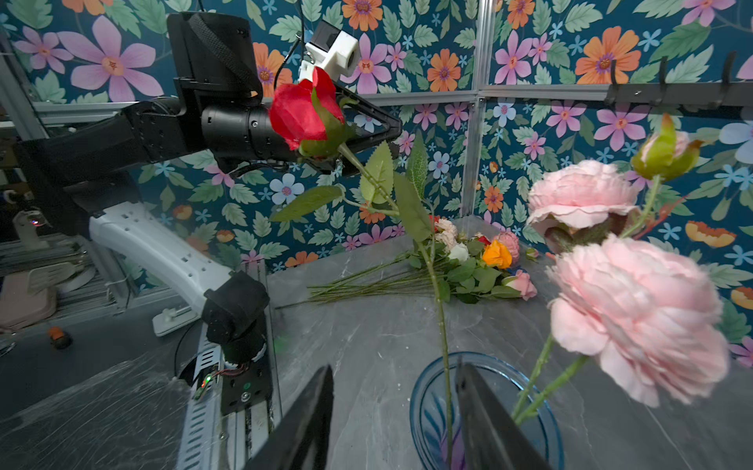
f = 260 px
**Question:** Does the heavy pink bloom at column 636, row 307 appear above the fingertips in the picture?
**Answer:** Yes.

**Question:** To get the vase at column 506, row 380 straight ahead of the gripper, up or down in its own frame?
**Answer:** Down.

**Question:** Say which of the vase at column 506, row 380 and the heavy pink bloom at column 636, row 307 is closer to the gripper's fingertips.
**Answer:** The heavy pink bloom.

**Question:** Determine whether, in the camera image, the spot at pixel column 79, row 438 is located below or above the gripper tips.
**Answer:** Below.

